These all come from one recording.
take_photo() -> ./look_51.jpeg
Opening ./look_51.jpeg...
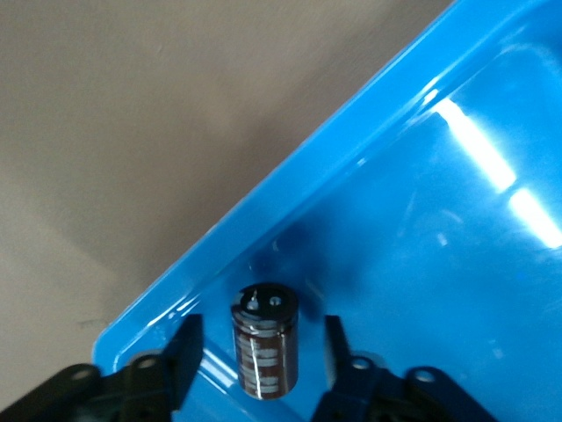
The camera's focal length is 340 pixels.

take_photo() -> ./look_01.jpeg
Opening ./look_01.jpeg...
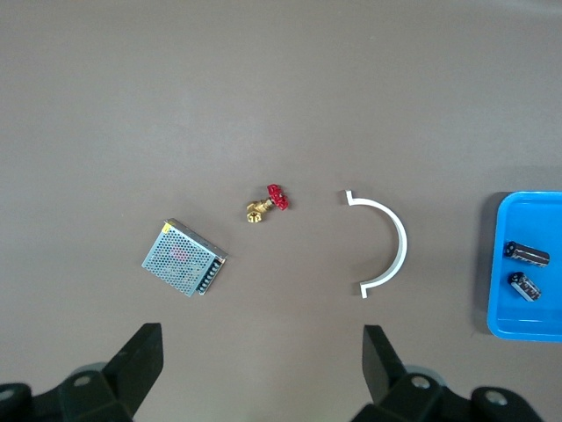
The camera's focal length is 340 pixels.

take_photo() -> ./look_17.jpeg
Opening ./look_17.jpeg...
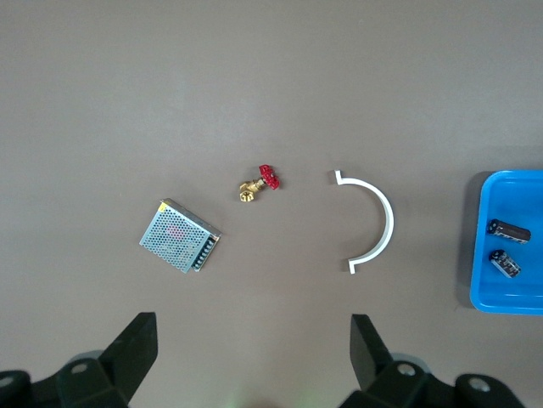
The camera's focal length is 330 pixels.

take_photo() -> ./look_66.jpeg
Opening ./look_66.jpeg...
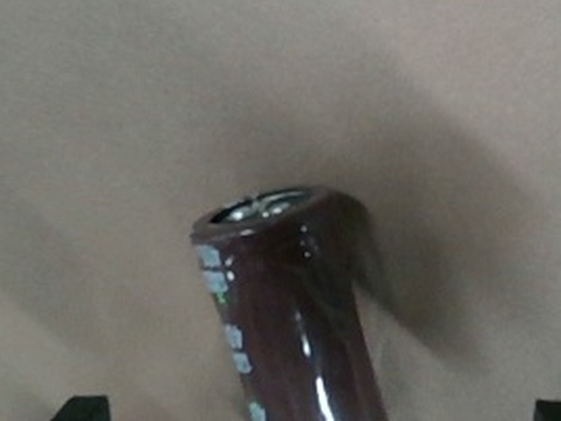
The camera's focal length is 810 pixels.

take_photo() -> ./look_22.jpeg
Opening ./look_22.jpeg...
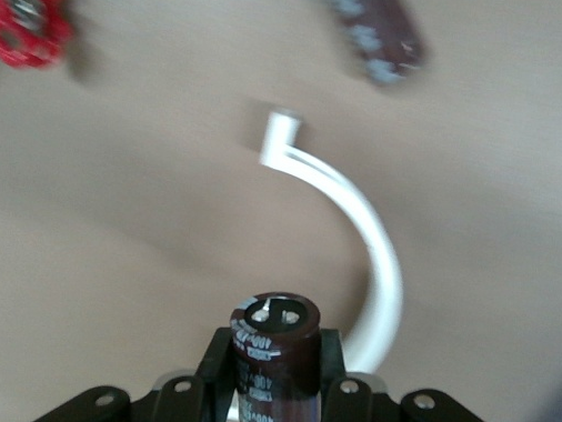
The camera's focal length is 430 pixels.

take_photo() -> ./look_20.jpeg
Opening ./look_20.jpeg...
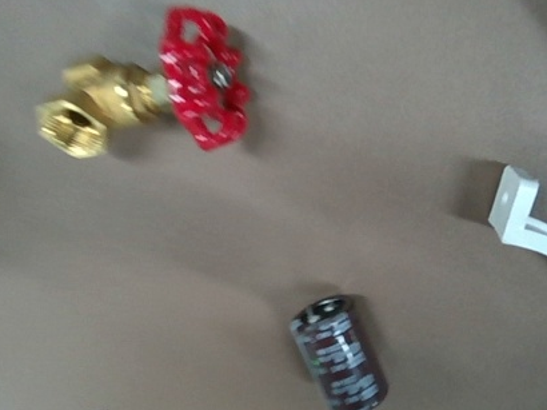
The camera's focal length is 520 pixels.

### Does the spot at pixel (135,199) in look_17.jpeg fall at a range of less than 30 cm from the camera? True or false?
false

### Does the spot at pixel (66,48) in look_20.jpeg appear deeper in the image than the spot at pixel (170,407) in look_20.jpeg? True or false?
false

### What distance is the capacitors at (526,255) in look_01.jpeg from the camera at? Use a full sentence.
The camera's distance to the capacitors at (526,255) in look_01.jpeg comes out to 58 cm.

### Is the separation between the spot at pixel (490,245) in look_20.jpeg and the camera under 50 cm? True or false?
true

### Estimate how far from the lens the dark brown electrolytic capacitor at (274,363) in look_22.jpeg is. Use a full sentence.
Measured from the camera, the dark brown electrolytic capacitor at (274,363) in look_22.jpeg is 13 cm away.

